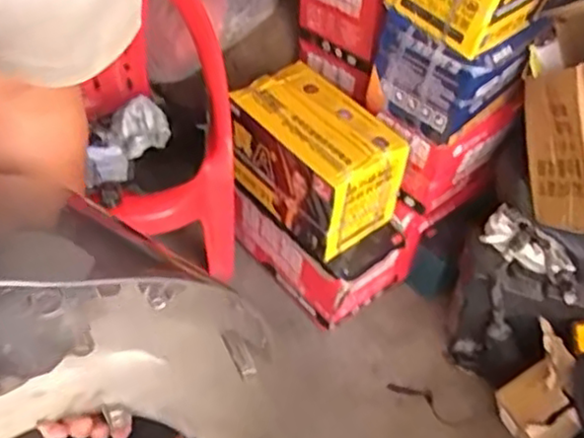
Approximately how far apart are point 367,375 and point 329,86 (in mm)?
599

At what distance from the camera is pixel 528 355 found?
1311 millimetres

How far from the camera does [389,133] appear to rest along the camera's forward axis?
4.247 feet

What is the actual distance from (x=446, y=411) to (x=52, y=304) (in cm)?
113.1

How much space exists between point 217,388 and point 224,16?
110.6cm

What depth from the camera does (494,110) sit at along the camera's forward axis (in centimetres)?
131.9

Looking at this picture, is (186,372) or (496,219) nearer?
(186,372)

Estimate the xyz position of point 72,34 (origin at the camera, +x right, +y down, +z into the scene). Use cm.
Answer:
(-11.8, -9.9, 36.4)

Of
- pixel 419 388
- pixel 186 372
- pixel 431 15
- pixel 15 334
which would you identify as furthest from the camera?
pixel 419 388

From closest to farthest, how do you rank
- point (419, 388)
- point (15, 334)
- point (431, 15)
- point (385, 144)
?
point (15, 334), point (431, 15), point (385, 144), point (419, 388)

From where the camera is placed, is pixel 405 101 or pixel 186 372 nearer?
pixel 186 372

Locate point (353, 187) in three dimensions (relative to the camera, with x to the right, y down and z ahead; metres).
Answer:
(0.113, -0.057, 1.248)

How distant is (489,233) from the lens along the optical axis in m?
1.315

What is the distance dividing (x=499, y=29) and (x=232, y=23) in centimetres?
61.1

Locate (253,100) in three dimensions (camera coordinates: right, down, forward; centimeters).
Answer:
(-7.8, -23.7, 135.1)

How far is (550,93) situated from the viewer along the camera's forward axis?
47.20 inches

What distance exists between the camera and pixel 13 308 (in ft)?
1.264

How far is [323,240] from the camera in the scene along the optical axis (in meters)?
1.334

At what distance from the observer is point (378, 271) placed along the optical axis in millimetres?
1384

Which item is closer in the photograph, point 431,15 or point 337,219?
point 431,15

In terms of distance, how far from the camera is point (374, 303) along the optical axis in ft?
4.955

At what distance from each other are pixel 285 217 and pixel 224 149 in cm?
18.8

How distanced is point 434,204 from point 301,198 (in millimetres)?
316
